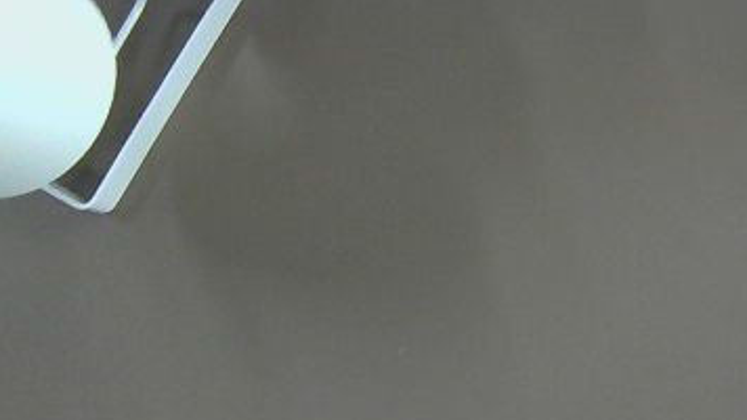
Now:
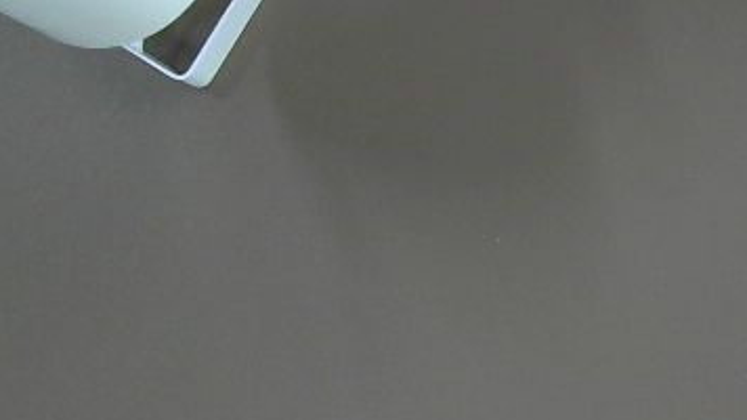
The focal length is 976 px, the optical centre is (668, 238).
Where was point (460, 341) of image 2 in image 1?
out of view
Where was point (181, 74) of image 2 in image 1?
[87, 202]
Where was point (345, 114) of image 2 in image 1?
[246, 235]
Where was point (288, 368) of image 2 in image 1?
out of view
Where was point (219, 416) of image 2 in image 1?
out of view
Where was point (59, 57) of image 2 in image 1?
out of view
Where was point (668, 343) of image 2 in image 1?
out of view
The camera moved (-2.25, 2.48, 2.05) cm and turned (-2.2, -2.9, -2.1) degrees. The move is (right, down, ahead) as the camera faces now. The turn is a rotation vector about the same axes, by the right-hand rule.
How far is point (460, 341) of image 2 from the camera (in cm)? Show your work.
Same point in image 1: out of view, so can't triangulate
Depth by eye ≈ 35.6 cm
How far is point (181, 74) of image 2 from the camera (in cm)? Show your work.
Same point in image 1: (87, 202)
Lens distortion: small
Corrected for the turn = (87, 202) rotated by (2.2, 2.9, 2.1) degrees = (153, 146)
Parallax in y = 146 − 74 = 72 px
Pixels from centre = 146 − 238 = -92 px
Depth = (focal length × move down − pixels from centre × move ahead) / parallax = (976 × 2.48 − (-92) × 2.05) / 72 = (2420.48 − (-188.6)) / 72 = 2609.08 / 72 = 36.2 cm
